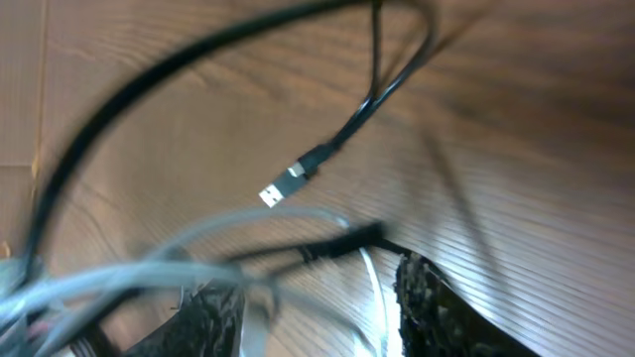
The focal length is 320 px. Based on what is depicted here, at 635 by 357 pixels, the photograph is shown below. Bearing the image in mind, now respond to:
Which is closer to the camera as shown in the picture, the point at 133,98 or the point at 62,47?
the point at 133,98

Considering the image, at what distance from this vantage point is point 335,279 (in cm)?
21.2

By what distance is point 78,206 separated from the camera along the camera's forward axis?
0.532 metres

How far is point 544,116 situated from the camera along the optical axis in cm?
14.1

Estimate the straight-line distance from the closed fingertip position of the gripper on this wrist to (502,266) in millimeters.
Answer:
106

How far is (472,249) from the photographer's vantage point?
160mm

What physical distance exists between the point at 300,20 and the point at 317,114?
70 mm

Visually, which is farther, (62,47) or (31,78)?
(31,78)

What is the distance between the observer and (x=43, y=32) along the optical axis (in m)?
0.637

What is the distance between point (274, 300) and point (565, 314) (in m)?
0.181

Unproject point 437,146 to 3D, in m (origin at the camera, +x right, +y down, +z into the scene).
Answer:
(0.065, -0.016, 0.170)

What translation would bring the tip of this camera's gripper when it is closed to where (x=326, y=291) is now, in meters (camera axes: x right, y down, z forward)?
(0.008, 0.042, 0.122)

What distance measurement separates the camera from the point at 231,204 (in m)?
0.278

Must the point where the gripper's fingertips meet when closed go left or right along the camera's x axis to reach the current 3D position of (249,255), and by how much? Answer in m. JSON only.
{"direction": "left", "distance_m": 0.053}

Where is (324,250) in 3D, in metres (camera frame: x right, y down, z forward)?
(0.007, 0.049, 0.217)

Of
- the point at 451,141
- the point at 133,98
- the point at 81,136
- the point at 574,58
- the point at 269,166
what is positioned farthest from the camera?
the point at 81,136

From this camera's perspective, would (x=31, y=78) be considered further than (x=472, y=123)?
Yes

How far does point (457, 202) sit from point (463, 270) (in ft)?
0.112

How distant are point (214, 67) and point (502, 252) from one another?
0.263 m

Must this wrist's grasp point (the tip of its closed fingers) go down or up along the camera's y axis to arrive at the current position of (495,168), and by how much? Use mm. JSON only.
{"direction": "up", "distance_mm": 39}

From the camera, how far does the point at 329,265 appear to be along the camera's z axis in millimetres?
214

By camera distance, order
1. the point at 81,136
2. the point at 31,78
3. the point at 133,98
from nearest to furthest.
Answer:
the point at 133,98
the point at 81,136
the point at 31,78

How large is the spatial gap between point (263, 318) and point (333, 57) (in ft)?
0.669

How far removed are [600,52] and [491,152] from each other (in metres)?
0.055

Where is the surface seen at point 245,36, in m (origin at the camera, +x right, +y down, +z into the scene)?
(-0.057, -0.116, 0.264)

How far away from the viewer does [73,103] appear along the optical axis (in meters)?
0.541

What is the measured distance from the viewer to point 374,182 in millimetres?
193
